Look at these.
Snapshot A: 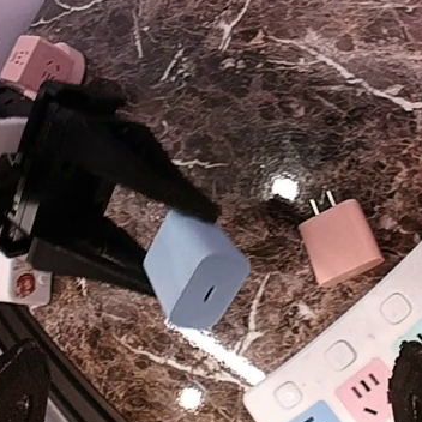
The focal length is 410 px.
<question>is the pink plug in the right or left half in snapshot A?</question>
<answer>Left.</answer>
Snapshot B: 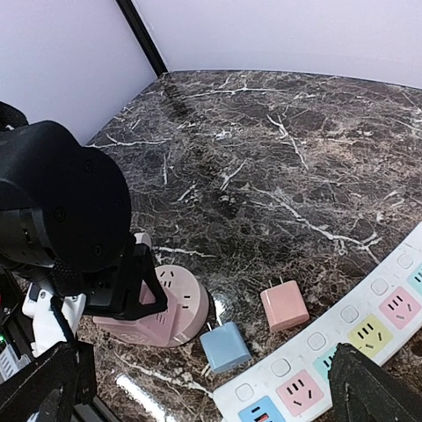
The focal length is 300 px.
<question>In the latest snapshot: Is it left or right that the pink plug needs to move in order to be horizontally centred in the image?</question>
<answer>Left.</answer>
